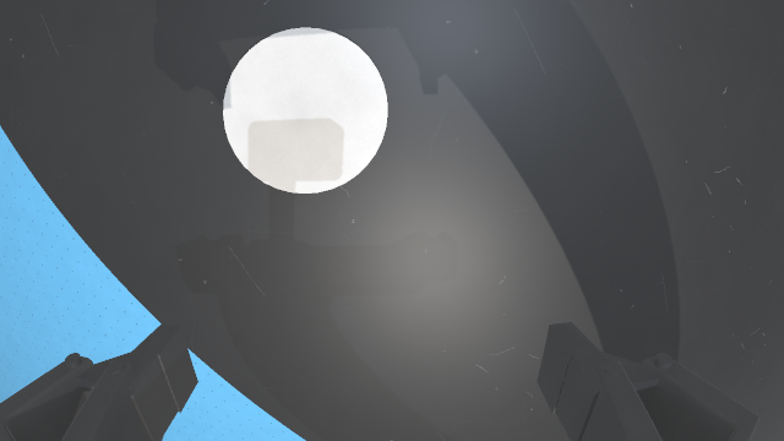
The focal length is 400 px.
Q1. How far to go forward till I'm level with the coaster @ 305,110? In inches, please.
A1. That'd be 5.3 in.

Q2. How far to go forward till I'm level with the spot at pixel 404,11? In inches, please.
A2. That'd be 5.4 in.

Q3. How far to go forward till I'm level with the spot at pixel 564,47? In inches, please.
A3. That'd be 5.5 in.

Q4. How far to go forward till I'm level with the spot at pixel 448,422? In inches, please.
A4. That'd be 5.9 in.

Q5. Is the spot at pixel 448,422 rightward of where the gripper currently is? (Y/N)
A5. Y

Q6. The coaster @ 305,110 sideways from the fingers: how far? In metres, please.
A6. For the coaster @ 305,110: 0.037 m to the left.

